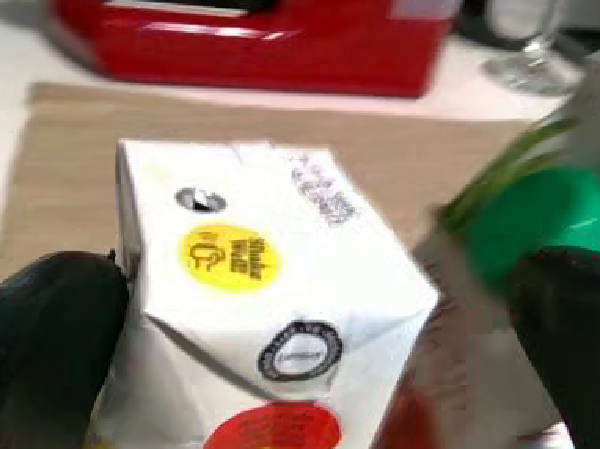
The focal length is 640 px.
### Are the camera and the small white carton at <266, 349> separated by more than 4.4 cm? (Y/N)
Y

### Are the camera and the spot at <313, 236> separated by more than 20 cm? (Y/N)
N

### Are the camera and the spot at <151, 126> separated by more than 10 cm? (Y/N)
Y

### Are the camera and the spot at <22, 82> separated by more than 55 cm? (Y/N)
N

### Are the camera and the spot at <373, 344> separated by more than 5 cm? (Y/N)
Y

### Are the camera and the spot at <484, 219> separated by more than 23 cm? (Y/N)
N

